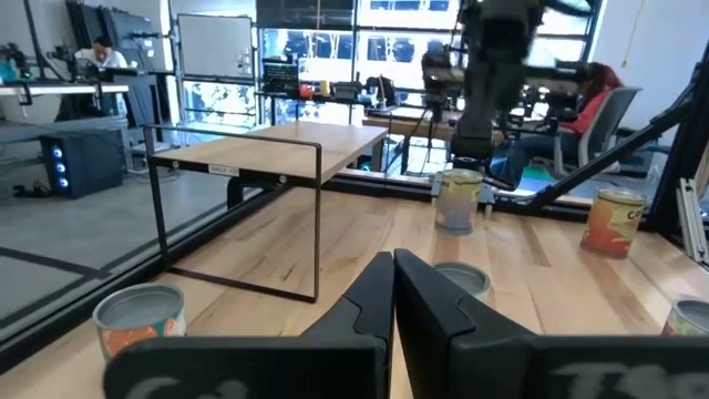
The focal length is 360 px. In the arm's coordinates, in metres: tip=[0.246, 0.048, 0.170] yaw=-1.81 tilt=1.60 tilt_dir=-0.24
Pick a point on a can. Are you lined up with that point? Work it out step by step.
Can: pixel (139, 314)
Going straight down, the gripper lands: below the image
Error right in the image ≈ -0.188 m
Error up in the image ≈ 0.161 m
Image right, in the arm's axes = (cos(yaw), sin(yaw)) = (cos(-1.81), sin(-1.81)) = (-0.237, -0.972)
Image up, in the arm's axes = (-sin(yaw), cos(yaw)) = (0.972, -0.237)
Move = error right * image right + error up * image up = -0.188 * (-0.237, -0.972) + 0.161 * (0.972, -0.237) = (0.201, 0.145) m
New position = tip + move = (0.246, 0.048) + (0.201, 0.145) = (0.447, 0.193) m
Length of the move = sqrt(0.201^2 + 0.145^2) = 0.248 m
Lined up (within 0.02 m)? 0.248 >= 0.02, so no
